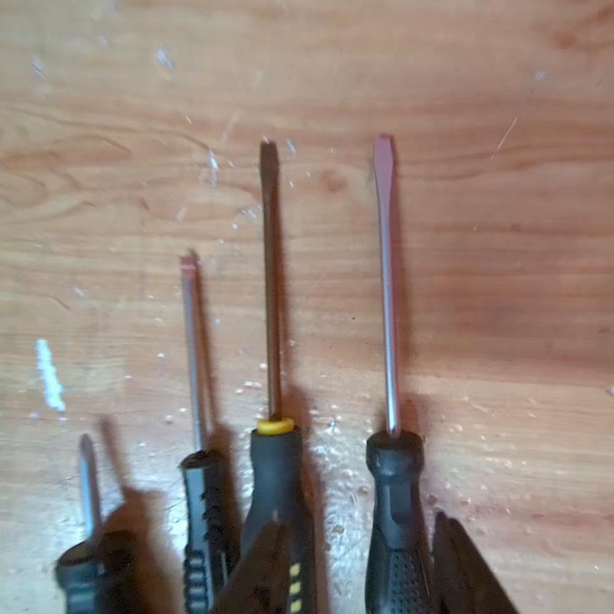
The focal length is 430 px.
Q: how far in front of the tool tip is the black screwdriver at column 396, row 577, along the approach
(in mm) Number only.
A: 26
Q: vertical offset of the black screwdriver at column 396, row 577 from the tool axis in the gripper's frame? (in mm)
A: down by 50
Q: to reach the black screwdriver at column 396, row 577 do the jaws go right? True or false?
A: True.
